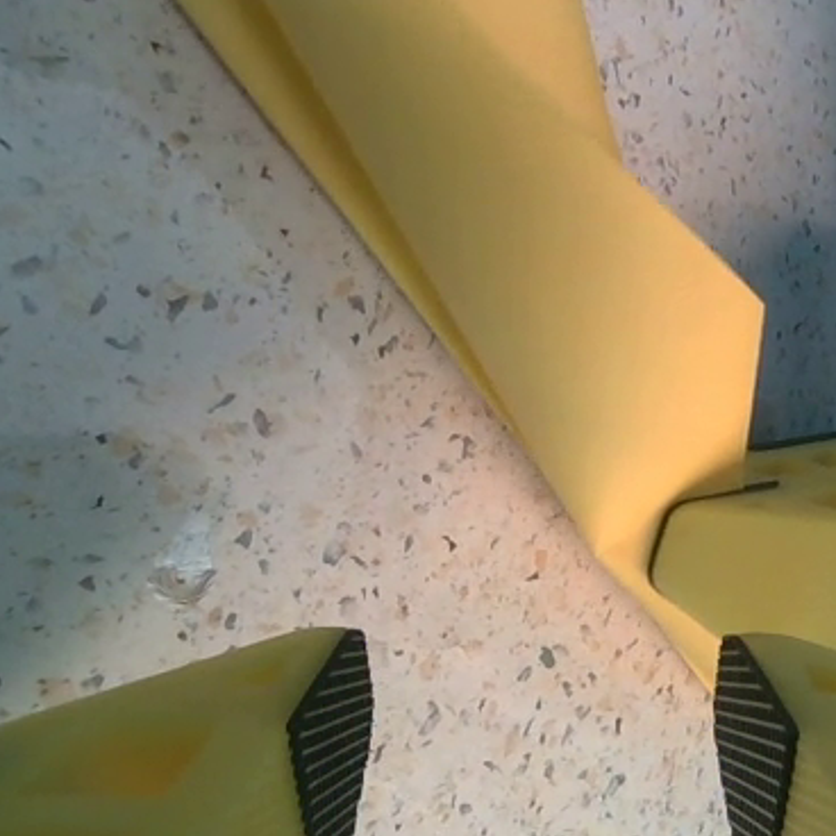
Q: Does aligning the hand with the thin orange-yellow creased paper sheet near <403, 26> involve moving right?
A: Nope
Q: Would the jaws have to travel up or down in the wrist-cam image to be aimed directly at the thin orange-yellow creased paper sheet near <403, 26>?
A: Up
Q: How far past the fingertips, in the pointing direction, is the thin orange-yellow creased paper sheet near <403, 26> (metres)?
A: 0.046 m
